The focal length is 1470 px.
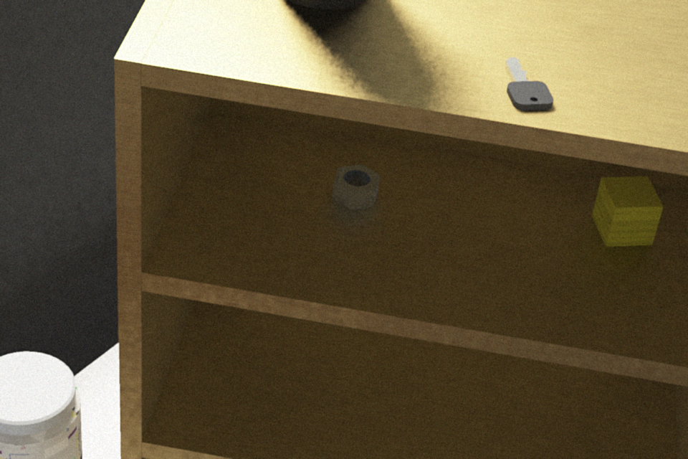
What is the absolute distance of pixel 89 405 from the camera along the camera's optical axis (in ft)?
4.371

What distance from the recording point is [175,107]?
0.844 m

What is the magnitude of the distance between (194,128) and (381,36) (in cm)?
17.9

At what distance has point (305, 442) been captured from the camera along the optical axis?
92.5 centimetres

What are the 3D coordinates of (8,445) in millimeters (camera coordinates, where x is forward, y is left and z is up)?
(1114, 254, -164)

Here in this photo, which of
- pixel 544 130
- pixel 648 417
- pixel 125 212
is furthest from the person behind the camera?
pixel 648 417

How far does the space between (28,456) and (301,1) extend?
0.492 meters

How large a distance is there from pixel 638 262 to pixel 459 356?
0.172 m

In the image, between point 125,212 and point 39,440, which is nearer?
point 125,212

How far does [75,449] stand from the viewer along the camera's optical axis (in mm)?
1158

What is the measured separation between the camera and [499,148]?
3.061 ft

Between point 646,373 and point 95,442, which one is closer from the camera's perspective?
point 646,373

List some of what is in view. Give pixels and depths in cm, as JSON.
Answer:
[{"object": "key", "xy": [527, 90], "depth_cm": 74.4}, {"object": "nut", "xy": [355, 186], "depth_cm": 88.3}]

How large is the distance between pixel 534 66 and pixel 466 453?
0.279 metres

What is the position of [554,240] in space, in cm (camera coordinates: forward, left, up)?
(88.1, -12.6, -0.7)

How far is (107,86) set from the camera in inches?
55.09

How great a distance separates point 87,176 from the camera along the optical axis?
1.436 m

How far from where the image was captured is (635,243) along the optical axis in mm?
883
